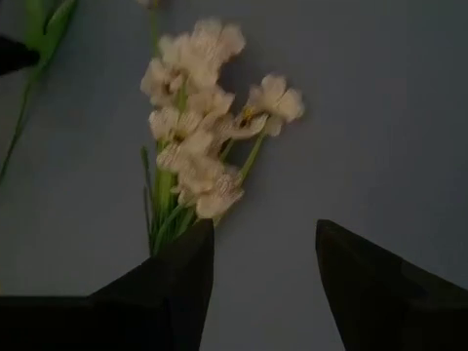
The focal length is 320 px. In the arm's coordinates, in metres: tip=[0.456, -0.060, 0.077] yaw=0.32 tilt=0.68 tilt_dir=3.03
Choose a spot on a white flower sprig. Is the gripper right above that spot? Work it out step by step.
White flower sprig: pixel (201, 127)
Spot straight below the gripper: (343, 199)
Gap right in the picture ~ -0.065 m
Gap up in the picture ~ 0.038 m
Picture right, in the arm's axes = (cos(yaw), sin(yaw)) = (cos(0.32), sin(0.32)) = (0.949, 0.315)
Picture up, in the arm's axes = (-sin(yaw), cos(yaw)) = (-0.315, 0.949)
Move = gap right * picture right + gap up * picture up = -0.065 * (0.949, 0.315) + 0.038 * (-0.315, 0.949) = (-0.074, 0.016) m
Goal = tip + move = (0.456, -0.060) + (-0.074, 0.016) = (0.382, -0.044) m
Distance to move = sqrt((-0.074)**2 + 0.016**2) = 0.076 m
Lined up (within 0.02 m)? 0.076 >= 0.02, so no
